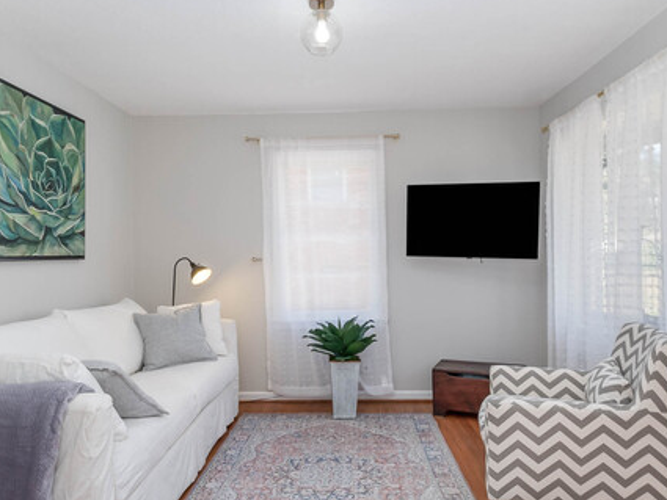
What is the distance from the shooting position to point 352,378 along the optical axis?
3.94m

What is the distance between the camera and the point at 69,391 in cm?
175

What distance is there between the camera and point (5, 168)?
2744mm

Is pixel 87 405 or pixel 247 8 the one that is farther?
pixel 247 8

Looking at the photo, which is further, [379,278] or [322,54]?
[379,278]

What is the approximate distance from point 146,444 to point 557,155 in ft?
10.8

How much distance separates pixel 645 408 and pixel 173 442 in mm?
2083

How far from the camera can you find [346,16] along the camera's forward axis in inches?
107

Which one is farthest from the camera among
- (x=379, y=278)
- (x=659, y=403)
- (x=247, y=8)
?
(x=379, y=278)

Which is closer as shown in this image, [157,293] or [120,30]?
[120,30]

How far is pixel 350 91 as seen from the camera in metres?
3.92

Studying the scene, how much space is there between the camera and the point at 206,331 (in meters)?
3.71

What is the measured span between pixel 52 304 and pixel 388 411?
2.53 metres

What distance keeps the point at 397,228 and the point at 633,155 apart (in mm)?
1940

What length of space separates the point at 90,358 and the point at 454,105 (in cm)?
329

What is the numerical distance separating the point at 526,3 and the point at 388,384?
2.93 meters

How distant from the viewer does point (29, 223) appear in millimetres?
2946

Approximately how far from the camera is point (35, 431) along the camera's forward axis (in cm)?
167

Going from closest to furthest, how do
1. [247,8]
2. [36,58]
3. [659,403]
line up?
1. [659,403]
2. [247,8]
3. [36,58]

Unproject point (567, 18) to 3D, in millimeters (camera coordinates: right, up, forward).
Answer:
(1227, 1218, 2783)

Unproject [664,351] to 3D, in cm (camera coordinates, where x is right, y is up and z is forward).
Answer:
(132, -41, 208)

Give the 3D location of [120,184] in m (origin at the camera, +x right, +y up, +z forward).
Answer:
(-1.72, 0.53, 4.22)

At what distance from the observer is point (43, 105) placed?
3.09 meters
